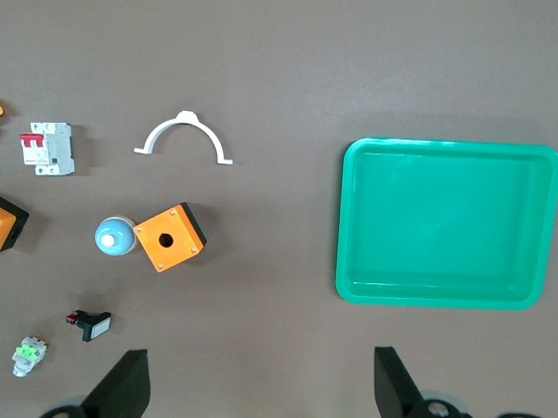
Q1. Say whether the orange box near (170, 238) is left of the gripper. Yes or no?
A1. Yes.

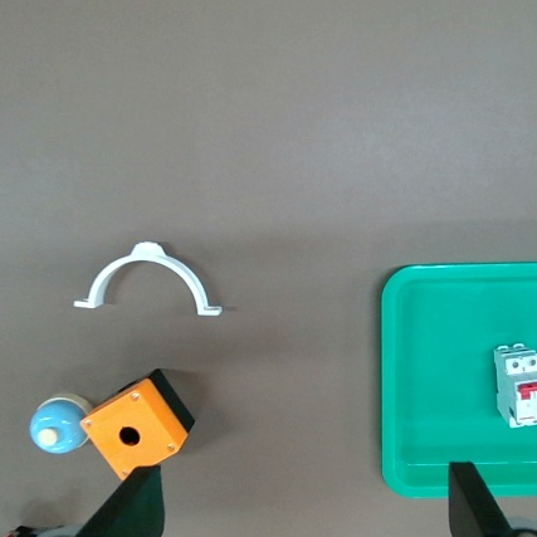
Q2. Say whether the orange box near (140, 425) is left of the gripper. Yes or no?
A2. Yes.

